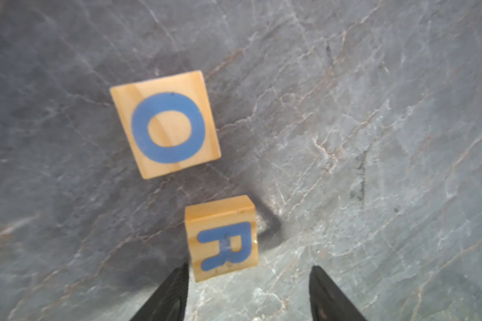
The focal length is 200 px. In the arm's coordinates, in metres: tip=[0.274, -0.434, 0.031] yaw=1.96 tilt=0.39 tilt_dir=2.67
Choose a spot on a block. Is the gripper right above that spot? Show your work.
Block: pixel (164, 112)
Where the gripper would land: (236, 263)
Error right in the picture ≈ -0.029 m
Error up in the picture ≈ 0.074 m
Picture right, in the arm's axes = (cos(yaw), sin(yaw)) = (cos(1.96), sin(1.96)) = (-0.379, 0.925)
Picture up, in the arm's axes = (-sin(yaw), cos(yaw)) = (-0.925, -0.379)
Move = error right × picture right + error up × picture up = -0.029 × (-0.379, 0.925) + 0.074 × (-0.925, -0.379) = (-0.057, -0.055) m
New position = tip + move = (0.274, -0.434) + (-0.057, -0.055) = (0.217, -0.489) m
Distance to move = √((-0.057)² + (-0.055)²) = 0.079 m
Lined up (within 0.02 m)? 0.079 ≥ 0.02, so no
